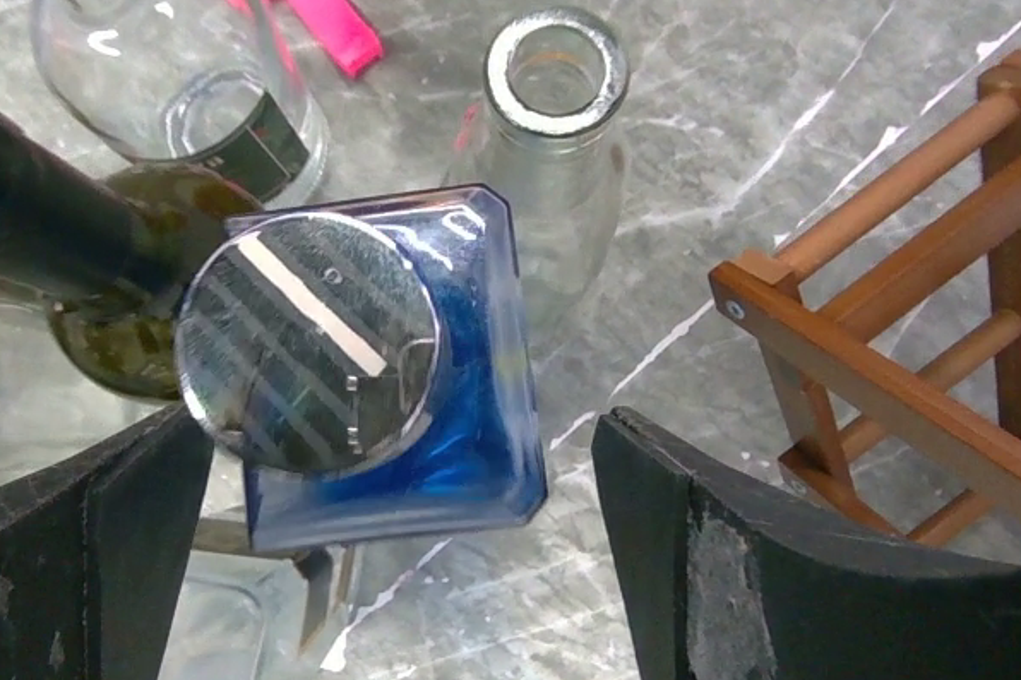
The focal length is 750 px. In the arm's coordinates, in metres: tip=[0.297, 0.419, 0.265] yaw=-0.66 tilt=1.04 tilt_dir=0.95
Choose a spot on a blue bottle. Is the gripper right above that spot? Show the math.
Blue bottle: at (353, 336)
Spot straight below the gripper: (401, 422)
Offset right in the picture ≈ 0.001 m
Offset up in the picture ≈ 0.007 m
Picture right, in the arm's axes = (cos(yaw), sin(yaw)) = (cos(-0.66), sin(-0.66)) = (0.790, -0.613)
Picture up, in the arm's axes = (-sin(yaw), cos(yaw)) = (0.613, 0.790)
Move = offset right × picture right + offset up × picture up = 0.001 × (0.790, -0.613) + 0.007 × (0.613, 0.790) = (0.005, 0.005) m
Goal = tip + move = (0.297, 0.419) + (0.005, 0.005) = (0.302, 0.424) m
Distance to move = √(0.005² + 0.005²) = 0.007 m
Lined up (within 0.02 m)? 0.007 < 0.02, so yes
